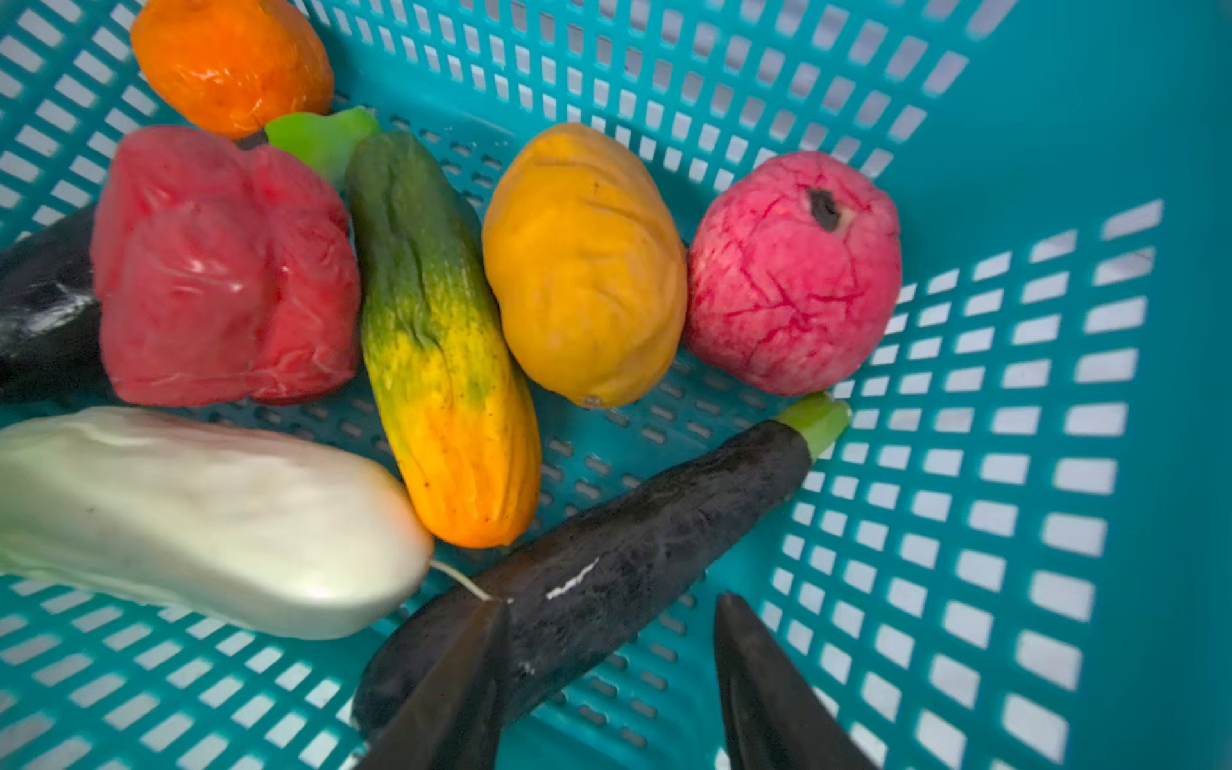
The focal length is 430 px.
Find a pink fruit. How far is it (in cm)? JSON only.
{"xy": [797, 252], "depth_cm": 12.4}
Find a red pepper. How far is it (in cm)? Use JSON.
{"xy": [220, 247], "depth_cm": 11.0}
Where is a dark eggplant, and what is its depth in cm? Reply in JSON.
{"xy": [592, 581], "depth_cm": 12.5}
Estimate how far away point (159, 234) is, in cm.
10.5
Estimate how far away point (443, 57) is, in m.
0.187
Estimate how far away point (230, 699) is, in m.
0.128
